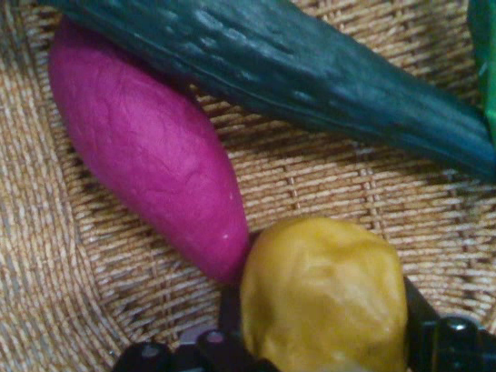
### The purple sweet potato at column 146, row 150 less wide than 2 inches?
Yes.

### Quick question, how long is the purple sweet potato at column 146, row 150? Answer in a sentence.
From one end to the other, the purple sweet potato at column 146, row 150 is roughly 3.4 inches.

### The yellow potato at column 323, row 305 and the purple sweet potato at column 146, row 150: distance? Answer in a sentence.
Taking depth into account, the yellow potato at column 323, row 305 and the purple sweet potato at column 146, row 150 are 2.8 inches apart.

